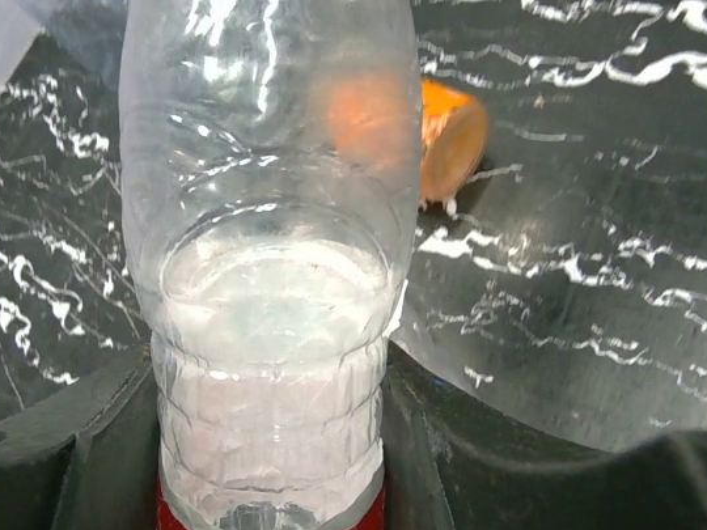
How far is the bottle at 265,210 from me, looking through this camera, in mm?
88 millimetres.
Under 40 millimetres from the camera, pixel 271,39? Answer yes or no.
No
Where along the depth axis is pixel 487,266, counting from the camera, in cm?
Roughly 35.3 centimetres.
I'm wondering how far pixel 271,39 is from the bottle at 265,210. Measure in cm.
That's roughly 2.6 centimetres.
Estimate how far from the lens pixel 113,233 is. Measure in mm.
I'd estimate 449 millimetres.
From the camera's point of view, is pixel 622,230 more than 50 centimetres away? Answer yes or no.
No
